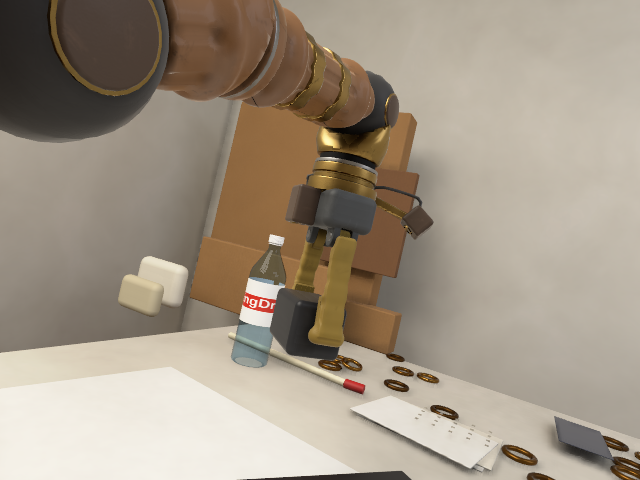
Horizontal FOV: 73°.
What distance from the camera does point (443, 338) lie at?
1617 mm

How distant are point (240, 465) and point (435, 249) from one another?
1284 millimetres

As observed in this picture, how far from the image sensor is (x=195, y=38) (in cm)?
20.3

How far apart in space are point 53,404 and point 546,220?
1.500 metres

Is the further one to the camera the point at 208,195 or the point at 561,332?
the point at 208,195

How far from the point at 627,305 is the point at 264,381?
1.214 m

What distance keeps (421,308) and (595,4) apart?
123.2cm

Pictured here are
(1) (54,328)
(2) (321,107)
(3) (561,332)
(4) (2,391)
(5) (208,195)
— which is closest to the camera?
(2) (321,107)

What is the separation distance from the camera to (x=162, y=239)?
6.385ft

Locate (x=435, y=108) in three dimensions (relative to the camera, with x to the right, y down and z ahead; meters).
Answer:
(0.457, -0.520, 1.723)

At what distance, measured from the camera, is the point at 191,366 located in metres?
0.835

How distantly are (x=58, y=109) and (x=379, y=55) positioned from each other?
1883 millimetres

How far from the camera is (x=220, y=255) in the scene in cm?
146.9

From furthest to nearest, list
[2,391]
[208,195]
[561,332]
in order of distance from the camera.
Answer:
1. [208,195]
2. [561,332]
3. [2,391]

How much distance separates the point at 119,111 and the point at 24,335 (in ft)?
5.433

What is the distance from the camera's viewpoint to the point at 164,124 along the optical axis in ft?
6.011

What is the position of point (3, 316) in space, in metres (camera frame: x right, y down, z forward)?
(-1.031, 0.249, 1.418)

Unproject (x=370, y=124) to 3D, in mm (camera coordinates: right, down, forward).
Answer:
(47, -107, 402)

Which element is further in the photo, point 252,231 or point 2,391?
point 252,231

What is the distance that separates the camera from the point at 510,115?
1.598 meters

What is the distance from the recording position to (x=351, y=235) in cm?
39.1

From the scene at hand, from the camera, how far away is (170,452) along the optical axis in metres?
0.516
